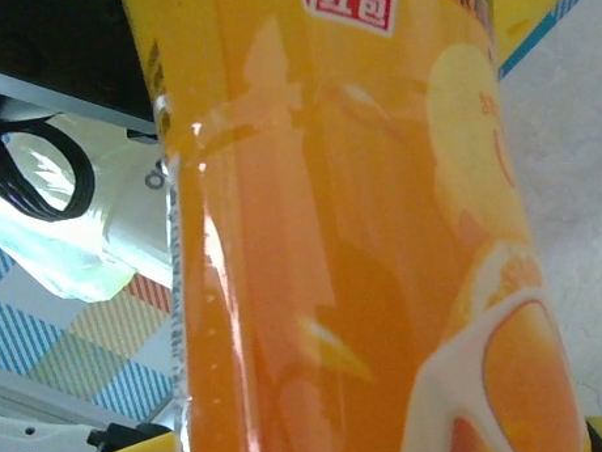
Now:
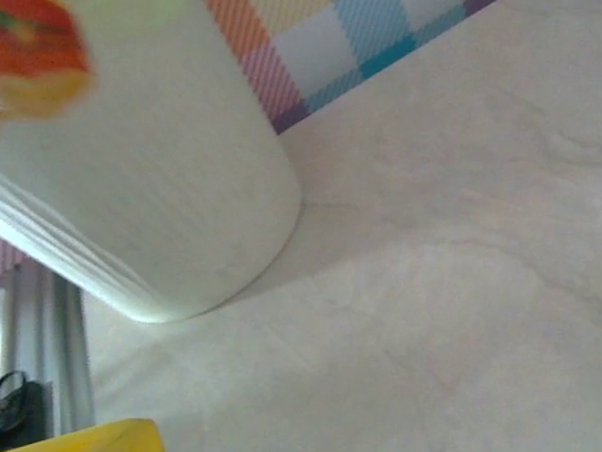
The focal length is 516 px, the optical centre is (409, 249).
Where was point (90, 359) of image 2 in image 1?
hidden
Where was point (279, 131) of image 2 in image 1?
hidden
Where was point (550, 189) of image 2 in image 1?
out of view
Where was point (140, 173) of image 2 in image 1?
hidden
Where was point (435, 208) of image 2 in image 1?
[601, 196]
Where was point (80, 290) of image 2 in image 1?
hidden
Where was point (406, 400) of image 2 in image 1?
hidden
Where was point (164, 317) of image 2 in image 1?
hidden
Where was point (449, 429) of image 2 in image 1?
out of view
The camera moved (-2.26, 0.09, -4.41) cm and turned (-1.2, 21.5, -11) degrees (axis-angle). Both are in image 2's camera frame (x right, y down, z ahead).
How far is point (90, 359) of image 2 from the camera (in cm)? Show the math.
In image 1: hidden, so can't triangulate
Depth by eye ~ 46.0 cm
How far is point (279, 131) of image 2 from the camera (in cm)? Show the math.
In image 1: hidden, so can't triangulate
Depth by eye ~ 67.1 cm
